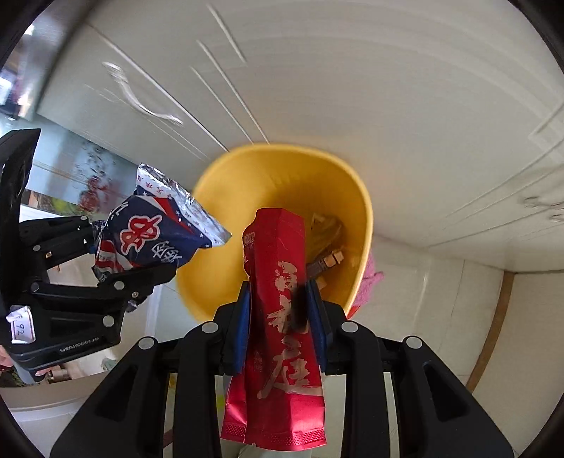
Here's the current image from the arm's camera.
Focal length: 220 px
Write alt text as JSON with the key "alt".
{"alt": "Two black grippers holding shiny wrappers, one red and one dark blue and silver, by a yellow container"}
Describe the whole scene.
A black gripper holds a shiny red packet above a round yellow container with a few small items inside. To the left, another black gripper holds a crumpled dark blue, red and silver wrapper. The surroundings are mostly pale, with a white tiled-looking surface below and a blurry, glossy white surface across the top.
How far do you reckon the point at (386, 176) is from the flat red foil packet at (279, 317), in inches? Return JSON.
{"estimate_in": 8.1}
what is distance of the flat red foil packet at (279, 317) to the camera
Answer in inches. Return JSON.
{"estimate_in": 3.9}
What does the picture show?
It shows black robotic-looking grippers holding foil wrappers over and beside a yellow container.
